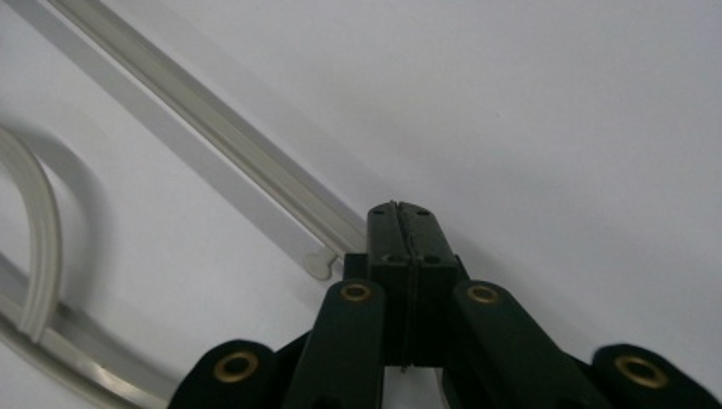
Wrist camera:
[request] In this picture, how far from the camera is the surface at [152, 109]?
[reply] About 0.161 metres.
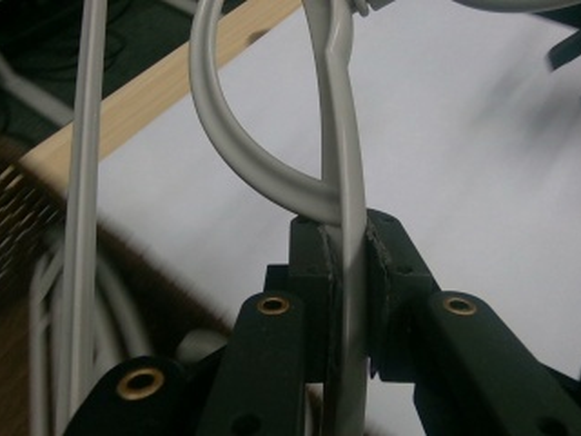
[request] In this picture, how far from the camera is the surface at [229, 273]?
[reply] About 0.353 metres.
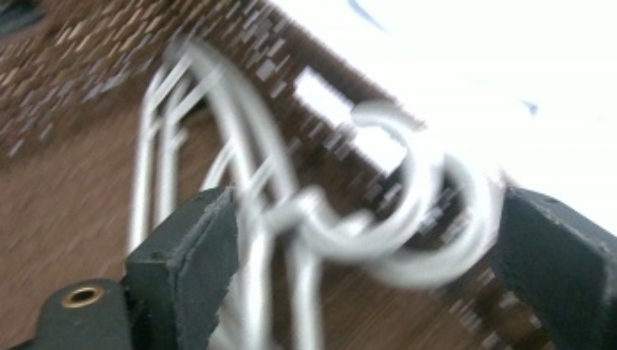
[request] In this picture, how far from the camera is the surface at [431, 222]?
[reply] About 0.205 metres.
